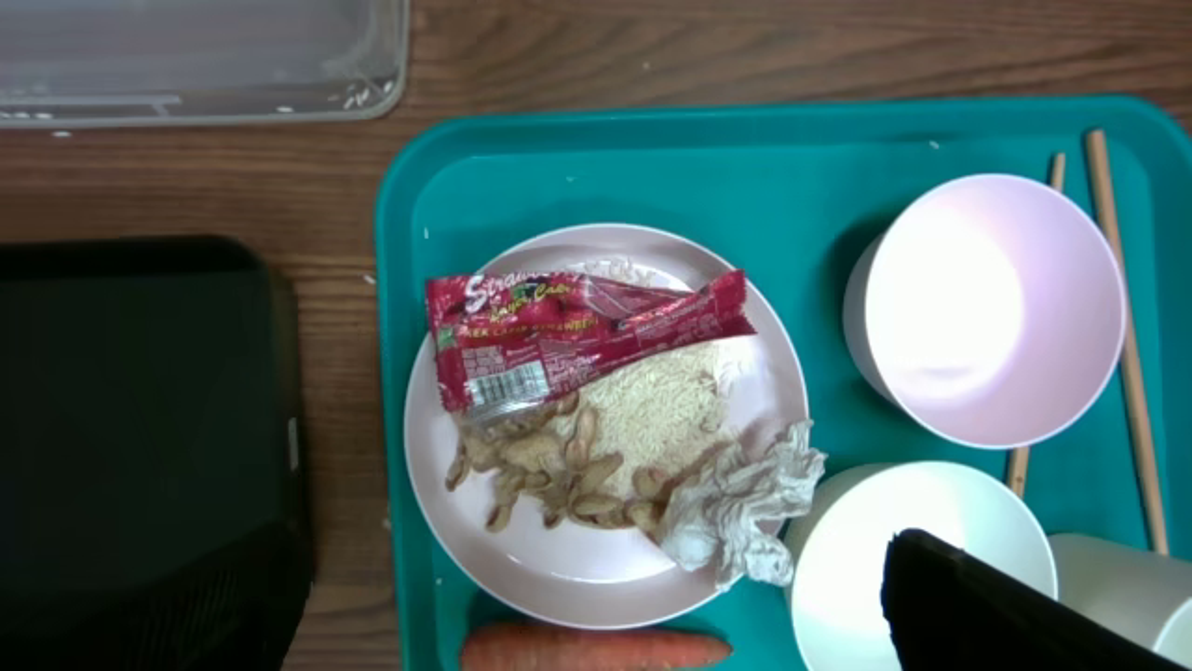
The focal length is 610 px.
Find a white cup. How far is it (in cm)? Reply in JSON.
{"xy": [1124, 586], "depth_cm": 25.4}
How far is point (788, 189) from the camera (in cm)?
30.4
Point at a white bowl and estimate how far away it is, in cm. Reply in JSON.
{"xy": [988, 291], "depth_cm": 30.4}
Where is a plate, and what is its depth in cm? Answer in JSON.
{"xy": [589, 578], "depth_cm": 28.9}
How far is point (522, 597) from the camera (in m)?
0.277
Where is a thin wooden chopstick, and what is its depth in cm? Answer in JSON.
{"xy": [1094, 140], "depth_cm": 30.8}
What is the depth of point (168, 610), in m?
0.066
